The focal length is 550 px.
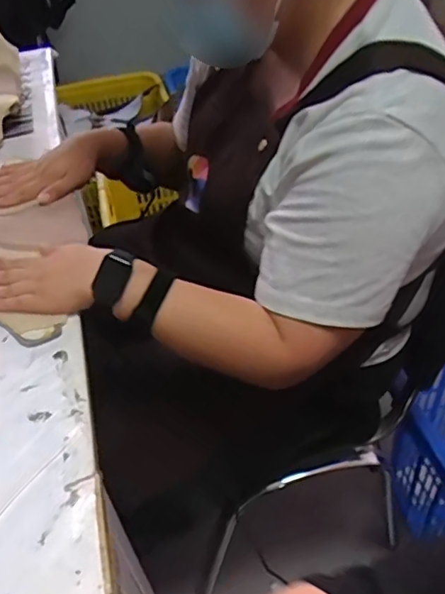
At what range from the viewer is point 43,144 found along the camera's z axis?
83.5 cm

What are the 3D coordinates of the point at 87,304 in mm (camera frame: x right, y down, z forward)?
(-139, 8, 562)

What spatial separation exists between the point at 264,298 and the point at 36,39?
4.934ft

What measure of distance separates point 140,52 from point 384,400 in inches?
52.91

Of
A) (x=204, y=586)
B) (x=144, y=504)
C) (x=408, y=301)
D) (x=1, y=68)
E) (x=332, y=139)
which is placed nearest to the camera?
(x=332, y=139)

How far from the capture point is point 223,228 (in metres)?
0.66

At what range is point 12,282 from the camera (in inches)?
22.68

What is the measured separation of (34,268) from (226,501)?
0.43m

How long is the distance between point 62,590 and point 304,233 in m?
0.36

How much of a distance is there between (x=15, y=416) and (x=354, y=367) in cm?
41.5

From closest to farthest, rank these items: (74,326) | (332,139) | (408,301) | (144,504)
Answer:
(332,139), (74,326), (408,301), (144,504)

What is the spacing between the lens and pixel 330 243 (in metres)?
0.52

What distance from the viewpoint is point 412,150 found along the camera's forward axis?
48.9 cm

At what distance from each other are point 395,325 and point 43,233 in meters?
0.44

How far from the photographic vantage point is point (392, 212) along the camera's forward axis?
19.96 inches

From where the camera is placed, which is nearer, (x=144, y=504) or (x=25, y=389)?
(x=25, y=389)

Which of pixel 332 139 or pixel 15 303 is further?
pixel 15 303

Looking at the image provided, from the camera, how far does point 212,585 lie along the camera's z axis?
39.73 inches

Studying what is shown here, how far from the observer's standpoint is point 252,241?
0.62m

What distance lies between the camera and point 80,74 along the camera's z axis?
6.368 feet

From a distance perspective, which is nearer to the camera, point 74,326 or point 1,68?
point 74,326

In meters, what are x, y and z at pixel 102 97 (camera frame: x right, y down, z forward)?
(-0.323, -0.533, 1.505)

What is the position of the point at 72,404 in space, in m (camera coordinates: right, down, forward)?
(-0.136, 0.097, 0.489)
